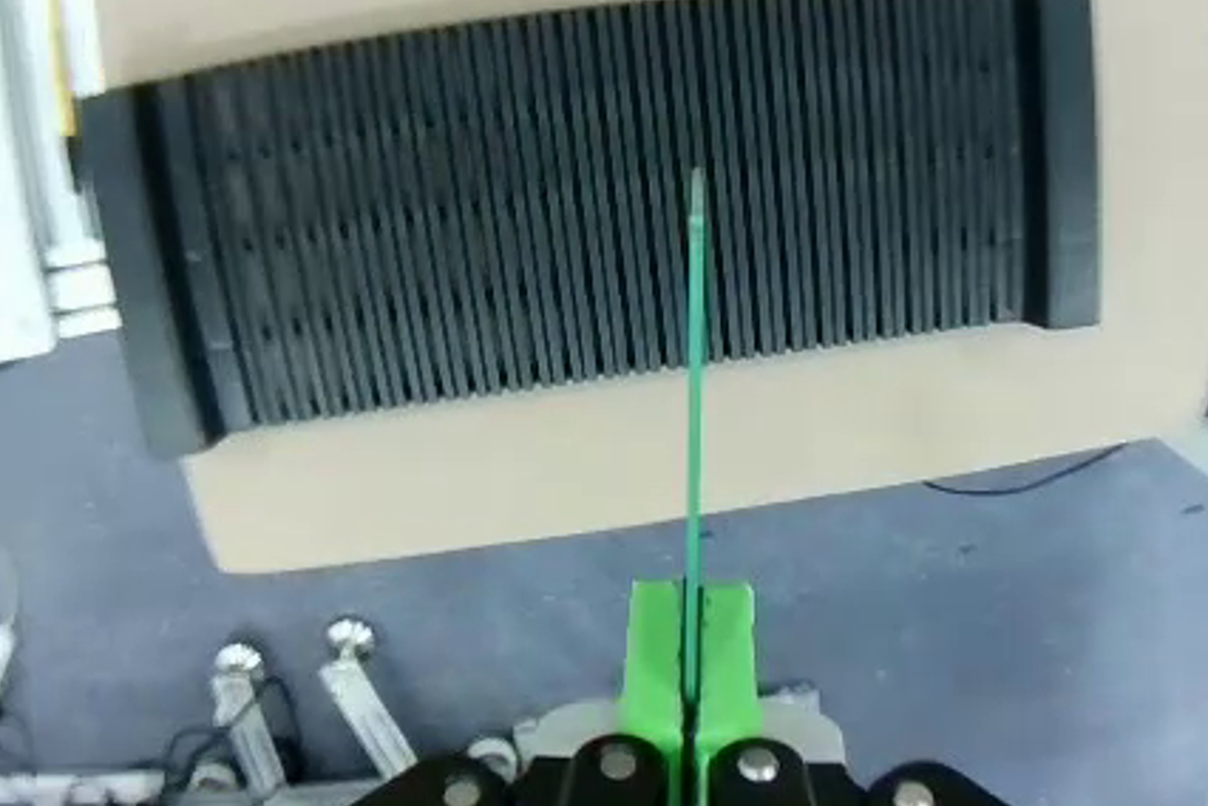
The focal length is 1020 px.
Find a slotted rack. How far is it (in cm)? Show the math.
Position in the image: (392, 228)
Opposite edges: (577, 8), (628, 374)
Size in pixels = sqrt((628 - 577)^2 + (374 - 8)^2) = 370 px
True size: about 17.7 cm
Distance = focal length * true size / size in pixels = 1020 * 17.7 / 370 = 48.8 cm
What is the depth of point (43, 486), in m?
1.385
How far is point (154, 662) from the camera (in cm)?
150.0
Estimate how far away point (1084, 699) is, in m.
1.774
